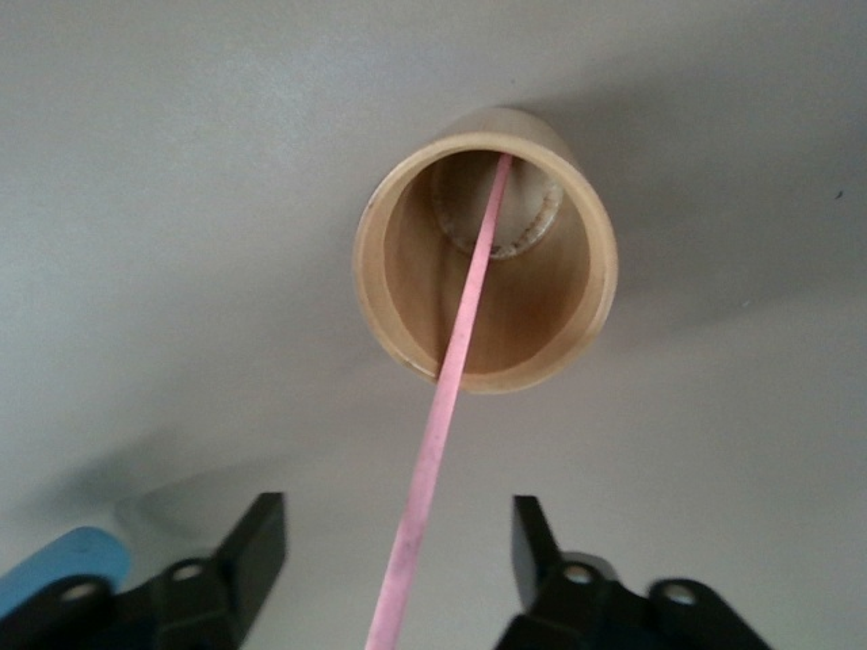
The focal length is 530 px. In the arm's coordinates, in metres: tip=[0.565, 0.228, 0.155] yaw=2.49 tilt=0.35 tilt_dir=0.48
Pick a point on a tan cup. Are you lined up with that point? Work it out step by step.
Tan cup: at (571, 285)
Spot straight below the gripper: (402, 517)
Gap right in the picture ≈ 0.051 m
Gap up in the picture ≈ 0.058 m
Picture right, in the arm's axes = (cos(yaw), sin(yaw)) = (cos(2.49), sin(2.49)) = (-0.795, 0.606)
Picture up, in the arm's axes = (-sin(yaw), cos(yaw)) = (-0.606, -0.795)
Move = gap right × picture right + gap up × picture up = 0.051 × (-0.795, 0.606) + 0.058 × (-0.606, -0.795) = (-0.076, -0.015) m
Goal = tip + move = (0.565, 0.228) + (-0.076, -0.015) = (0.489, 0.213) m
Distance to move = √((-0.076)² + (-0.015)²) = 0.077 m
Lined up (within 0.02 m)? 0.077 ≥ 0.02, so no
